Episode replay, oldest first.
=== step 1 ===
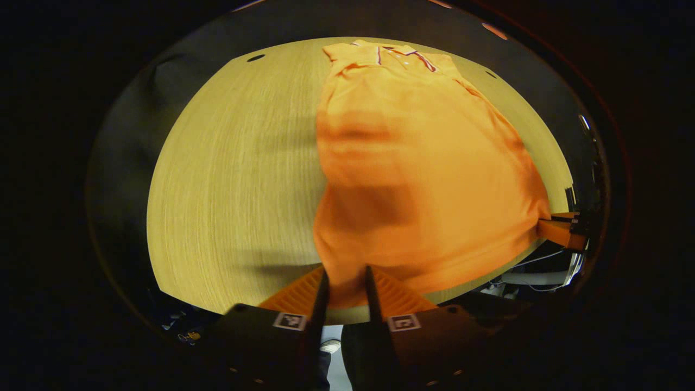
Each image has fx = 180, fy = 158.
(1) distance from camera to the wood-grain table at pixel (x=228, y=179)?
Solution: 16.0 cm from the camera.
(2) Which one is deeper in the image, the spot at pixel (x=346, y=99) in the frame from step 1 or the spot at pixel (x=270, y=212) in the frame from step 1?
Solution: The more distant is the spot at pixel (x=346, y=99) in the frame from step 1.
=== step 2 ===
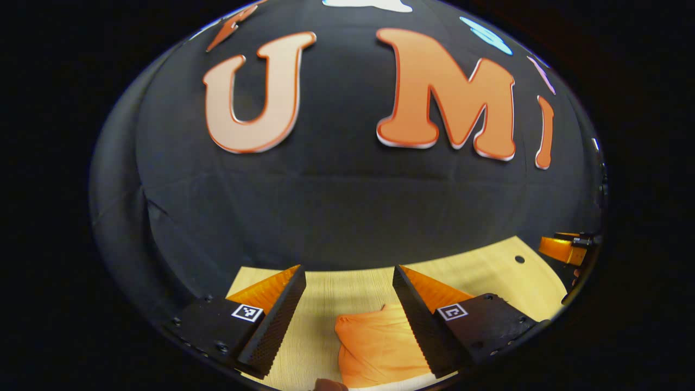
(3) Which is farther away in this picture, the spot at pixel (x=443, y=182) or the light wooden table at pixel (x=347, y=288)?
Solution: Looks like the light wooden table at pixel (x=347, y=288).
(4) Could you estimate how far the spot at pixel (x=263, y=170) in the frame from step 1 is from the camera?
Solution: Somewhere near 16.3 cm.
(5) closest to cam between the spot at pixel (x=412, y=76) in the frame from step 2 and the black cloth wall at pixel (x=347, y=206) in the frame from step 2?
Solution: The spot at pixel (x=412, y=76) in the frame from step 2 is the nearer one.
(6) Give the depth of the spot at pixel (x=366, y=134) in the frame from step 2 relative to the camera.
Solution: That's 28.3 cm.
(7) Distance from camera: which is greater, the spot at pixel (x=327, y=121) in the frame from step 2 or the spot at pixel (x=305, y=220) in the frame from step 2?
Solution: It's the spot at pixel (x=305, y=220) in the frame from step 2.
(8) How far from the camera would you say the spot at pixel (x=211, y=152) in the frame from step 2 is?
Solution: The spot at pixel (x=211, y=152) in the frame from step 2 sits about 27.2 cm away.
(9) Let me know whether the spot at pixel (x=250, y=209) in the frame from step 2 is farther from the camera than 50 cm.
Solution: no
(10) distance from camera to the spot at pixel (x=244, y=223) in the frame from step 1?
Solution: Close to 14.7 cm.
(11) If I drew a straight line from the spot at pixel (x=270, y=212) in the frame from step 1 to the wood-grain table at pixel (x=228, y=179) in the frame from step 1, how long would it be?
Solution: It's about 7.3 cm.
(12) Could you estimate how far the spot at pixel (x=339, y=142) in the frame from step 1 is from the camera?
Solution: Its depth is about 17.0 cm.
